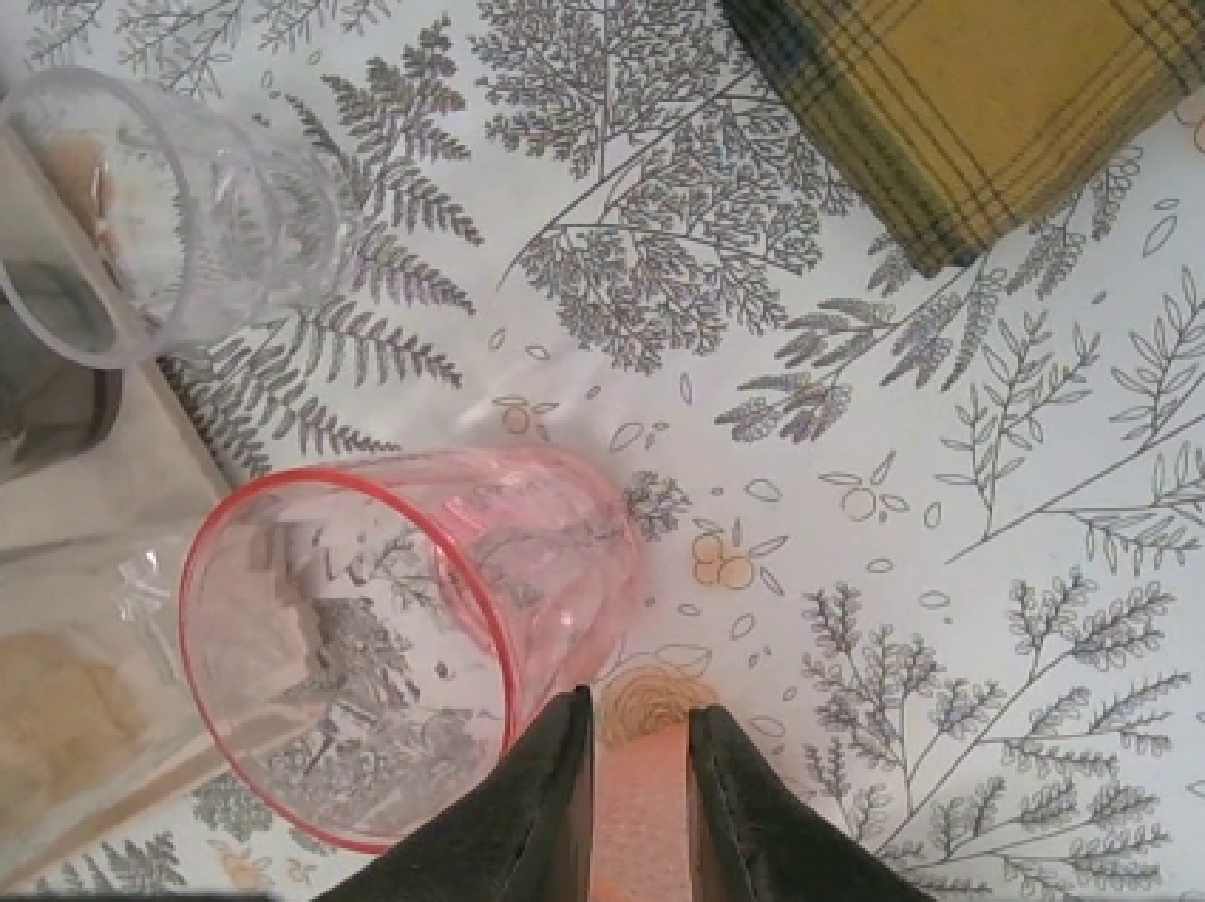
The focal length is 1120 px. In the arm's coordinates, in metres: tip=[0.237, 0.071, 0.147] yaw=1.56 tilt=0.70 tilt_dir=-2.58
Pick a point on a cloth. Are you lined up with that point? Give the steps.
Cloth: pixel (971, 55)
Going straight down, the gripper lands at: (879, 514)
Error right in the picture ≈ 0.018 m
Error up in the picture ≈ 0.096 m
Picture right, in the arm's axes = (cos(yaw), sin(yaw)) = (cos(1.56), sin(1.56)) = (0.011, 1.000)
Picture up, in the arm's axes = (-sin(yaw), cos(yaw)) = (-1.000, 0.011)
Move = error right · picture right + error up · picture up = 0.018 · (0.011, 1.000) + 0.096 · (-1.000, 0.011) = (-0.096, 0.019) m
Target = tip + move = (0.237, 0.071) + (-0.096, 0.019) = (0.141, 0.090) m
Length of the move = √((-0.096)² + 0.019²) = 0.098 m
Lined up (within 0.02 m)? 0.098 ≥ 0.02, so no
